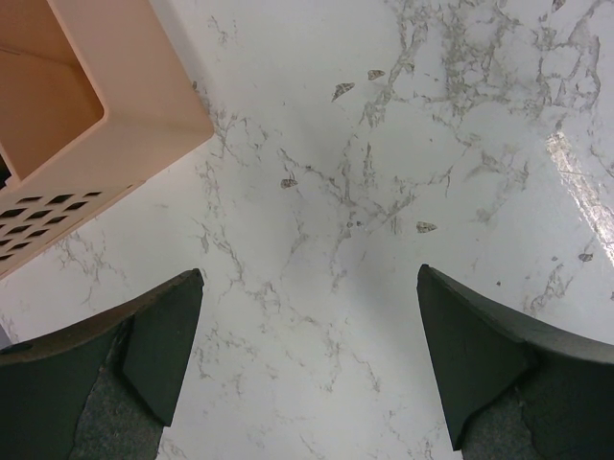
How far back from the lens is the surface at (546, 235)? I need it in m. Along the camera's viewing axis, the surface at (546, 235) is 0.199 metres out.
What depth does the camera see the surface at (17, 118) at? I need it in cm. In this image, the depth of the surface at (17, 118) is roughly 18.9 centimetres.
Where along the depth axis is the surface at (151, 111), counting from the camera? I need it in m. The depth of the surface at (151, 111) is 0.182 metres.
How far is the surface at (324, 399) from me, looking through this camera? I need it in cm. The surface at (324, 399) is at a depth of 25.1 centimetres.
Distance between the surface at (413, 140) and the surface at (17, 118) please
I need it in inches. The surface at (17, 118) lies at a distance from the surface at (413, 140) of about 8.2 inches.
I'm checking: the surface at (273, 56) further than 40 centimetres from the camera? no
